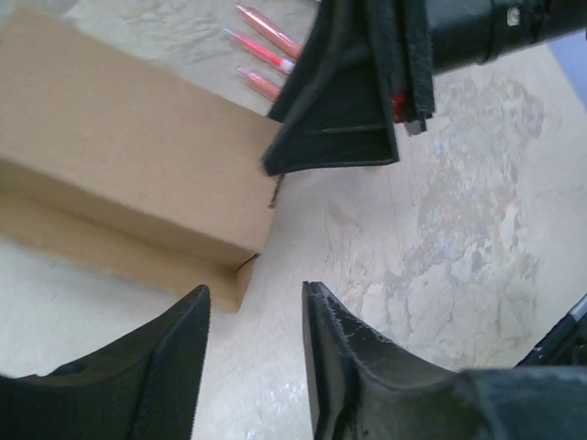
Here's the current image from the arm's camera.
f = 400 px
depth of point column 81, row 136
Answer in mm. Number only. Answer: 211
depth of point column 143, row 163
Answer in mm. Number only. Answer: 222
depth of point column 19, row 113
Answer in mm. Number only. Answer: 201
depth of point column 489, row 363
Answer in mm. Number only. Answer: 344
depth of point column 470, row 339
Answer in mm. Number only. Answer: 343
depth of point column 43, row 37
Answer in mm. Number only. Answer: 214
